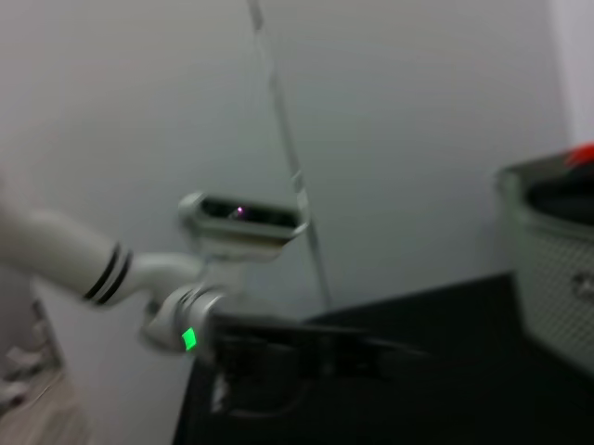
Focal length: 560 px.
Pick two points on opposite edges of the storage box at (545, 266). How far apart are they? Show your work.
Physical size ≈ 20.4 cm
Edges: (545, 157), (545, 347)
Apparent size = 347 − 157 = 190 px
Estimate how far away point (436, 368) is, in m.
0.599
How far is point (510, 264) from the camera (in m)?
0.804
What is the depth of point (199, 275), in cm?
50.8
